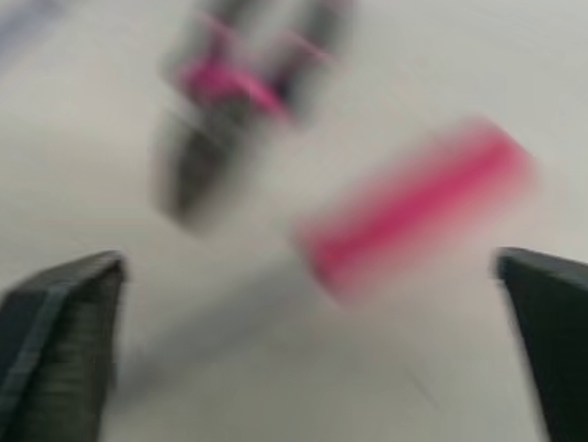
the surface at (x=461, y=171) distance from viewpoint: 219 mm.
the surface at (x=76, y=325) distance from viewpoint: 75 mm.
the surface at (x=223, y=50) distance from viewpoint: 280 mm.
the surface at (x=244, y=166) distance from viewpoint: 236 mm.
the surface at (x=182, y=126) distance from viewpoint: 251 mm.
the surface at (x=8, y=305) distance from viewpoint: 71 mm.
the surface at (x=537, y=312) distance to camera: 93 mm.
Distance (the surface at (x=76, y=325), the surface at (x=244, y=166)): 164 mm.
